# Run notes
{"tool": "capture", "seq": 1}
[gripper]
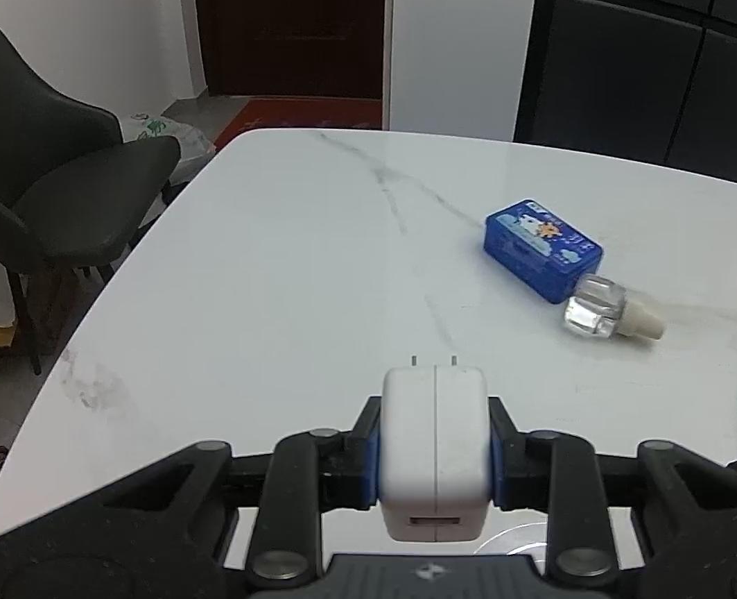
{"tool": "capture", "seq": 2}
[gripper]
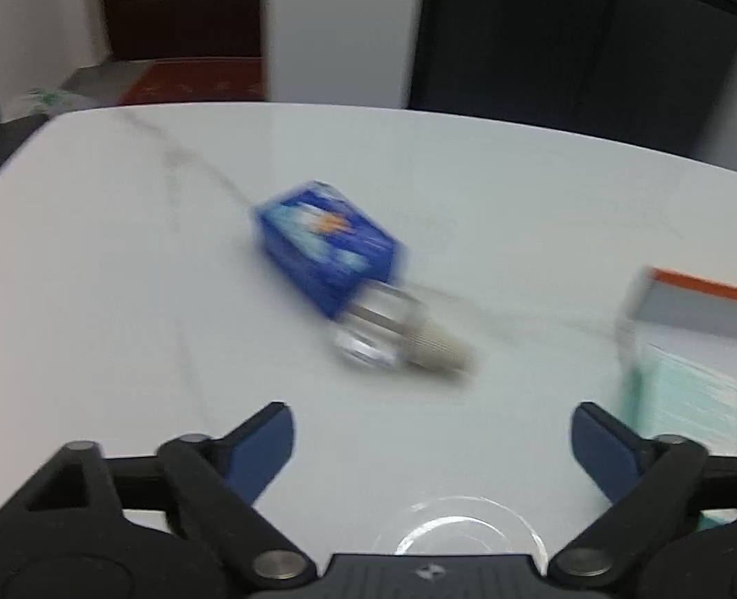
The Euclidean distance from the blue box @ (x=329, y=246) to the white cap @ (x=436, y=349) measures 4 in.
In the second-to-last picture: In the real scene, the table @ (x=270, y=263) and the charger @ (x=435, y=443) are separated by 13 in, point to point.
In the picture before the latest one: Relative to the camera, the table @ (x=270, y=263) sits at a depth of 17 in.
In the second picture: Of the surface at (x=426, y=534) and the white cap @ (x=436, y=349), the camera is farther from the white cap @ (x=436, y=349).
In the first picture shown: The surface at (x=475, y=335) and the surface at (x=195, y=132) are 67 in apart.
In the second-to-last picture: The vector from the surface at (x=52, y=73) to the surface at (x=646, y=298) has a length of 68 in.
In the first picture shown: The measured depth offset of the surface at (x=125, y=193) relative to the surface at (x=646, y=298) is 24 in.
